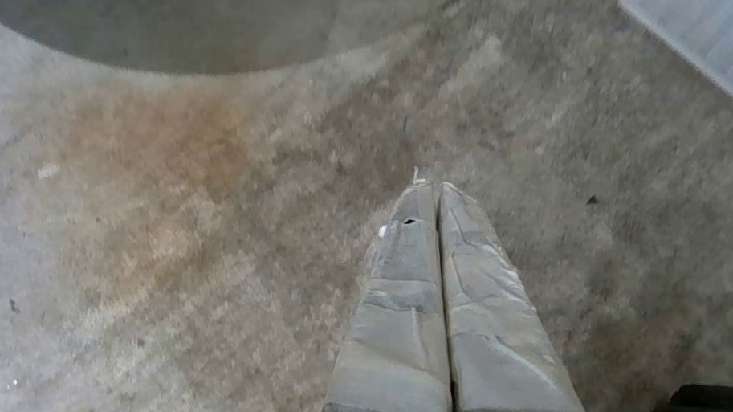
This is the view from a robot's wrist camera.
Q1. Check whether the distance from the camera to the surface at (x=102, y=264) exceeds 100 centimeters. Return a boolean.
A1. false

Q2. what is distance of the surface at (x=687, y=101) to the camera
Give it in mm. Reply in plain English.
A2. The distance between the lens and the surface at (x=687, y=101) is 651 millimeters.

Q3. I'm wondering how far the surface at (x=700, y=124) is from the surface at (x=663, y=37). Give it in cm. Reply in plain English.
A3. From the surface at (x=663, y=37) to the surface at (x=700, y=124) it is 12.5 centimeters.

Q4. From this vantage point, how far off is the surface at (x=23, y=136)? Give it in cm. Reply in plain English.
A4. From the lens, the surface at (x=23, y=136) is about 68.6 centimeters away.

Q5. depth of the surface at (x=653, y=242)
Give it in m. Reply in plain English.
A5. Looking through the camera, the surface at (x=653, y=242) is about 0.616 meters away.

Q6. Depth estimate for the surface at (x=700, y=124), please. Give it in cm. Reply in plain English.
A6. From the lens, the surface at (x=700, y=124) is about 64.4 centimeters away.

